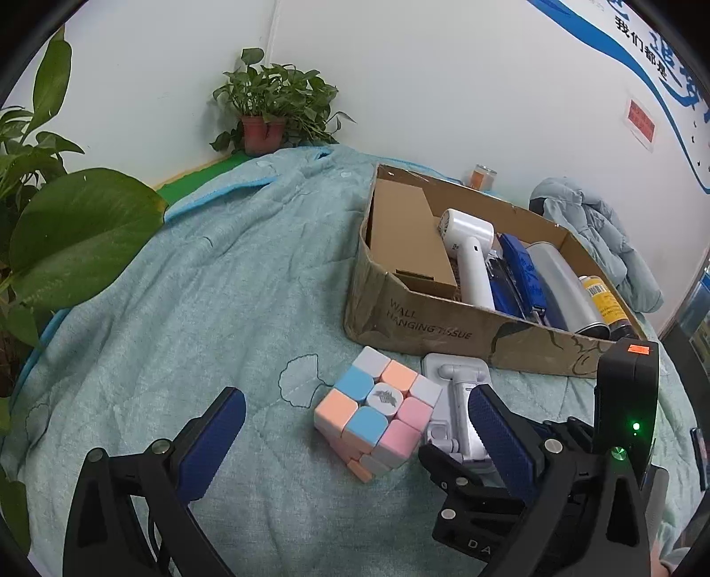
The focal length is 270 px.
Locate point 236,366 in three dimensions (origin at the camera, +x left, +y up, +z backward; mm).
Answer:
(94, -47, -200)

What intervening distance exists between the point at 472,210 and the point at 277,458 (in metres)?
0.519

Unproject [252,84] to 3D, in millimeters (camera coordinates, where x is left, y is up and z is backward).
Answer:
(296, 643, -547)

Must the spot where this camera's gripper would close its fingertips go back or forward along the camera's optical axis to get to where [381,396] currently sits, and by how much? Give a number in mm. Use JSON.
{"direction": "forward", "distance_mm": 20}

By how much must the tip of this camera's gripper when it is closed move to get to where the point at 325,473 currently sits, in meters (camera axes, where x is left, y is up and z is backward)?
(0.019, -0.073, -0.025)

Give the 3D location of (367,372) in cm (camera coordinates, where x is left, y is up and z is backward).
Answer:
(-0.8, -3.9, -16.1)

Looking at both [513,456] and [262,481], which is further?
[262,481]

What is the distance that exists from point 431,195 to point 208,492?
1.752ft

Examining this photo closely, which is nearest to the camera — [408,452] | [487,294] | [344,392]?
[408,452]

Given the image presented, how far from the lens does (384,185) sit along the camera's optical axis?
1.278 ft

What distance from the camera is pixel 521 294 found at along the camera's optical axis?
24.5 centimetres

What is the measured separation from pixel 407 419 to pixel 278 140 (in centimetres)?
91.3

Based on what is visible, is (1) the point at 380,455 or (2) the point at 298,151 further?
(2) the point at 298,151

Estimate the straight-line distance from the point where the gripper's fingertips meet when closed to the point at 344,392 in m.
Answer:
0.023

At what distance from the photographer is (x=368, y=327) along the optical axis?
0.237 m

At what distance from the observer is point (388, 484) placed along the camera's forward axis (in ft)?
0.513

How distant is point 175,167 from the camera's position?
555 millimetres

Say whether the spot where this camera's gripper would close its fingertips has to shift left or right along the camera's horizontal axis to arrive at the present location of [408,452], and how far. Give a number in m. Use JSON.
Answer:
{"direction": "right", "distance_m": 0.028}

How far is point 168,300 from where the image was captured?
0.715 feet

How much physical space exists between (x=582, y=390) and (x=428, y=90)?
38.61 inches

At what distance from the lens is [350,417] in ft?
0.453

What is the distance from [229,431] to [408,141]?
1.023m

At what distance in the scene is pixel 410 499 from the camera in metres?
0.148

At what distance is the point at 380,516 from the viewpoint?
137 mm

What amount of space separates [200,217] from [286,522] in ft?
1.208

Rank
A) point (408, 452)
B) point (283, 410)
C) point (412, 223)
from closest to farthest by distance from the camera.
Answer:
1. point (408, 452)
2. point (283, 410)
3. point (412, 223)

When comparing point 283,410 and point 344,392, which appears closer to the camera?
point 344,392
